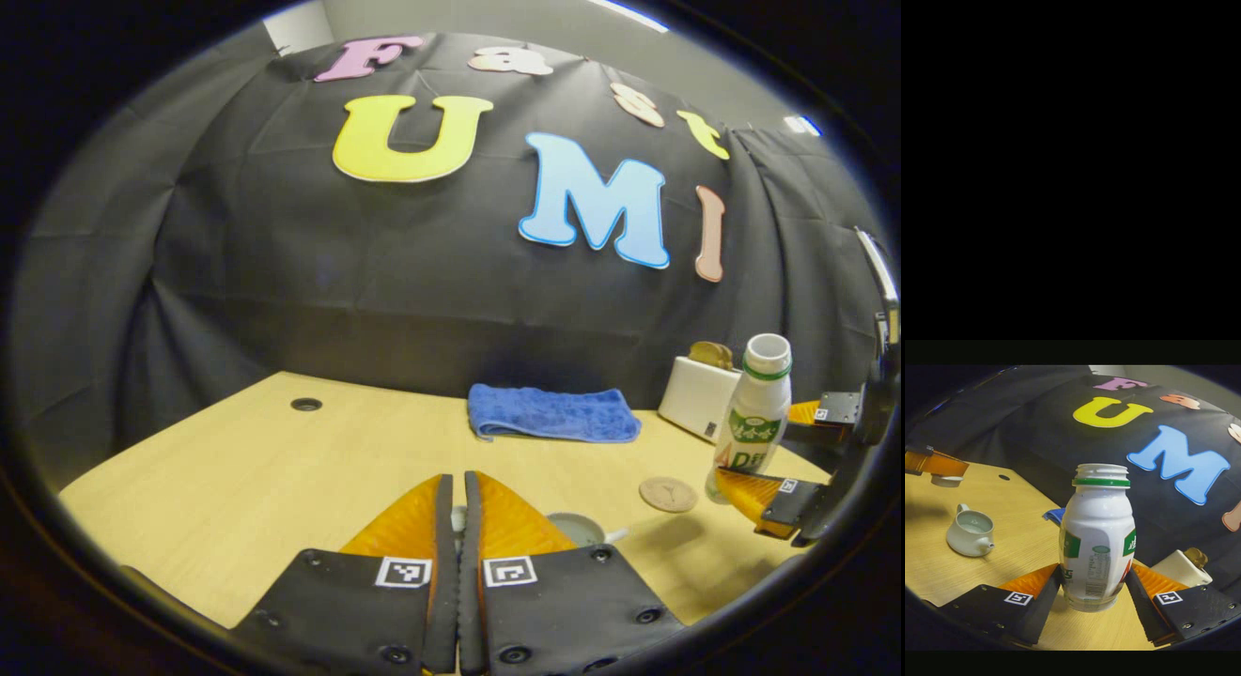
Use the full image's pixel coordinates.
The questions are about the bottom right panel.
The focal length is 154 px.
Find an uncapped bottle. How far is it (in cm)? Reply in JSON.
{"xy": [1096, 540], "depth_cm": 9.8}
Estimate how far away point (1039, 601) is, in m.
0.081
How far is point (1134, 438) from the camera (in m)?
0.499
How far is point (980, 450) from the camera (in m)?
0.748
